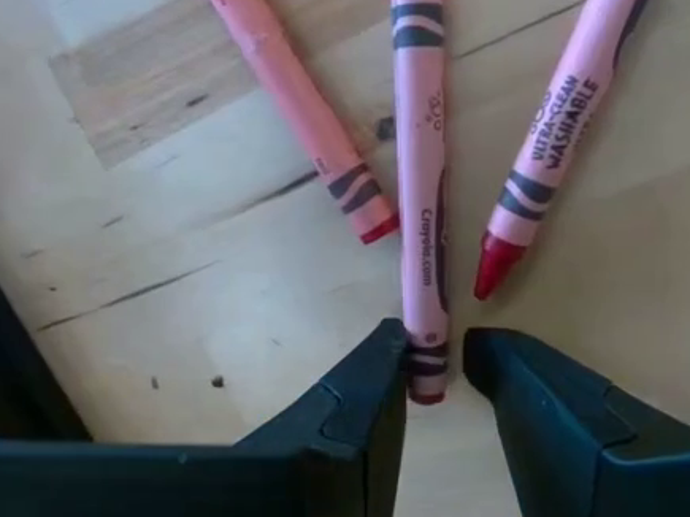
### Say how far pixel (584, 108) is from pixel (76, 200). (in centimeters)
Best guess: 11cm.

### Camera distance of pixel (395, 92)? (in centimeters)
I'd say 9cm.

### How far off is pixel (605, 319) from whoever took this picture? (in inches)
Close to 4in.

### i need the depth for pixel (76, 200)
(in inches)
It's about 5in away.

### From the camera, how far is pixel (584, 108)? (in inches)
The depth is 3in.

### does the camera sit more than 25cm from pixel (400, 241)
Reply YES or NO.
NO

